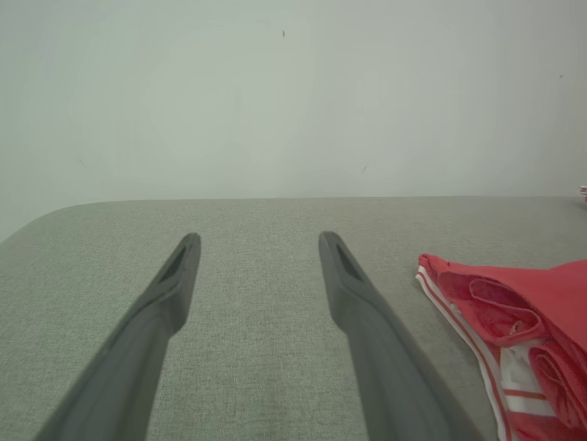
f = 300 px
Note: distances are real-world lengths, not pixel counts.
What distance separates the point at (109, 181) from the point at (200, 116)? A rough figure will do. Say it as you would aloud.
twenty-four centimetres

i need the depth for the point at (584, 339)
A rough figure will do. Say it as you would aloud.
eighteen centimetres

Depth-wise, the point at (398, 117) or the point at (405, 268): which comes first?
the point at (405, 268)

Distance from the point at (398, 117) to the point at (405, 268)? A rough figure will do. Say it as you would aloud.
forty-two centimetres

How far into the scene is the point at (256, 128), counting from the camera? A rough figure will do. Say it as you would aloud.
fifty-nine centimetres

how far away is the point at (387, 165) from the camera in this shot
A rough figure will do. Say it as you would aloud.
sixty-seven centimetres

Can you tell how far the point at (109, 181) is from the camera? A rough figure will do. Say it as you would aloud.
fifty-nine centimetres

Give me the depth of the point at (200, 116). A rough figure will do. Say it as you would aloud.
fifty-seven centimetres

